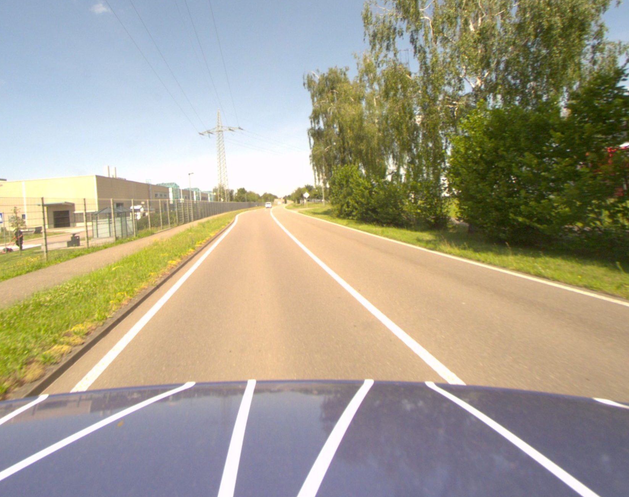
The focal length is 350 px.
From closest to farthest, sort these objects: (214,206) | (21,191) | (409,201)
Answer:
(409,201), (214,206), (21,191)

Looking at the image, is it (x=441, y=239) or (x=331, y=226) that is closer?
(x=441, y=239)

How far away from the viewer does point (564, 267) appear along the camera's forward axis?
838 centimetres

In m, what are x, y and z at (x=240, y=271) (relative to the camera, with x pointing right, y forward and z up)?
(-1.87, 8.46, -0.56)

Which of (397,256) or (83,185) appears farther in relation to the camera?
(83,185)

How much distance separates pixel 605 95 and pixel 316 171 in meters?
26.4

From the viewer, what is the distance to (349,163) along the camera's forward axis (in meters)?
32.1

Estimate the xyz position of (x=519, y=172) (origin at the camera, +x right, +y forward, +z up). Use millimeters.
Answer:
(5400, 10332, 2122)

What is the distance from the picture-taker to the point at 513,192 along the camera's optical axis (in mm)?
11222

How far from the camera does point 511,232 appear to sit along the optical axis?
1121 cm

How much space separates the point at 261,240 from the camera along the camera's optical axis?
14912 millimetres

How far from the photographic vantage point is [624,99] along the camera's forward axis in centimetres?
845

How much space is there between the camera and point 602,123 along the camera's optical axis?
340 inches

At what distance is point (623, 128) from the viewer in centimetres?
761

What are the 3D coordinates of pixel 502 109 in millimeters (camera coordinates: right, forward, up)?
(5857, 11858, 4489)

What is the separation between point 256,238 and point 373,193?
30.7ft

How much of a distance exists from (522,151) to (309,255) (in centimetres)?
644

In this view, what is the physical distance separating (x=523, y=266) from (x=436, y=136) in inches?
301

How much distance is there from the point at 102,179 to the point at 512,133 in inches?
2941

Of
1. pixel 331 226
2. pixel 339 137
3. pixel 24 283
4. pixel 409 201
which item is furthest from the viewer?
pixel 339 137

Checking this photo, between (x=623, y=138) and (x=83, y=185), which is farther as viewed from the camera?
(x=83, y=185)

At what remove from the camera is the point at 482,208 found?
1099cm

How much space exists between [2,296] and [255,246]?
8085 millimetres
